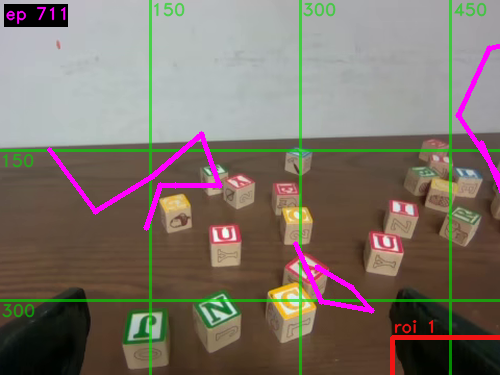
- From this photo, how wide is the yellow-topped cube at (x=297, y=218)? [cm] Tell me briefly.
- The breadth of the yellow-topped cube at (x=297, y=218) is about 3.2 cm.
